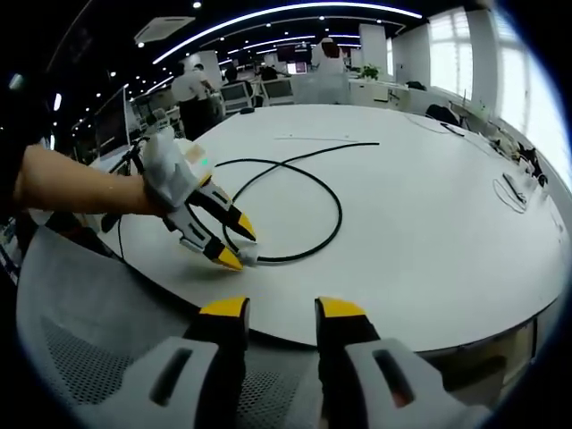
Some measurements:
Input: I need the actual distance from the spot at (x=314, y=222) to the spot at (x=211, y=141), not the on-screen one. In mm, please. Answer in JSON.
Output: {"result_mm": 645}
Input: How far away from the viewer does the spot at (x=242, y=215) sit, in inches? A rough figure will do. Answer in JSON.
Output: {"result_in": 11}
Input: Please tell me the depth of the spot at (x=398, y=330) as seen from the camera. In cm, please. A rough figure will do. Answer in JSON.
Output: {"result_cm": 17}
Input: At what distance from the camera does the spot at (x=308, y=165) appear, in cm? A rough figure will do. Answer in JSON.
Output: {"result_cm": 46}
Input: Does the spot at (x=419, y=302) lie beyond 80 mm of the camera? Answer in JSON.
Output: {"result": true}
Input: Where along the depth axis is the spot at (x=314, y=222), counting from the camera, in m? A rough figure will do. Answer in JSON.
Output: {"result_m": 0.32}
